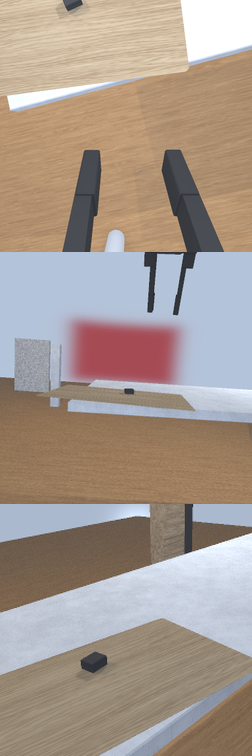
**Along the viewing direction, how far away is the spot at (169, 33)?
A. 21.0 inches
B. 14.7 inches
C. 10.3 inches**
B.

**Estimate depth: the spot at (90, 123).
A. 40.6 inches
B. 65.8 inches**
A.

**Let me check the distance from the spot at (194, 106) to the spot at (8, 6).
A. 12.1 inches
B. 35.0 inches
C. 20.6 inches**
B.

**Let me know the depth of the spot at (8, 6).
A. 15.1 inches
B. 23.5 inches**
A.

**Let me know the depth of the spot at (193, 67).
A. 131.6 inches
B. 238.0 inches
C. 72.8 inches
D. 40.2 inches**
D.

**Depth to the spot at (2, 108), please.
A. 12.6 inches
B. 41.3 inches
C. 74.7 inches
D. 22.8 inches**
B.

